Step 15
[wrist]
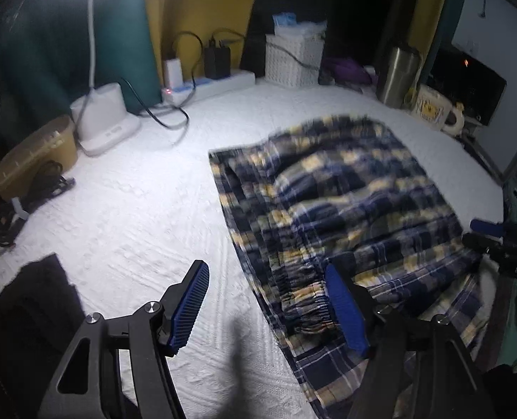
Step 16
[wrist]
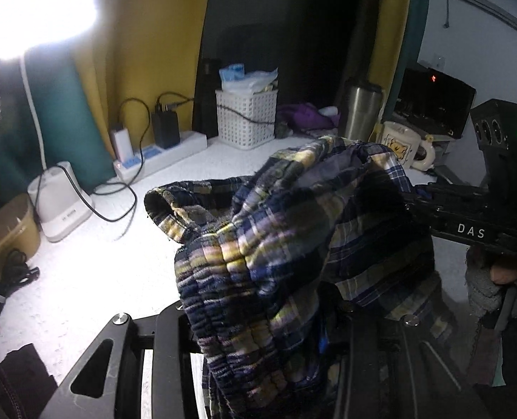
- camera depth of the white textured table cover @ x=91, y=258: 20 cm
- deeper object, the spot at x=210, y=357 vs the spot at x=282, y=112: the spot at x=282, y=112
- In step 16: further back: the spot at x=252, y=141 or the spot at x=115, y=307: the spot at x=252, y=141
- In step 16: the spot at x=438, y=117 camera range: 112 cm
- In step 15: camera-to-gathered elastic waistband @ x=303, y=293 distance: 13 cm
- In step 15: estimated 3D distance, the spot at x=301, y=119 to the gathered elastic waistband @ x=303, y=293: 27 cm
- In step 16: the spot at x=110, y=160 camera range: 32 cm
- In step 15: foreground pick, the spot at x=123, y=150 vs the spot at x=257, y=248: the spot at x=257, y=248
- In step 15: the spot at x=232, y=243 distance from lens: 17 cm
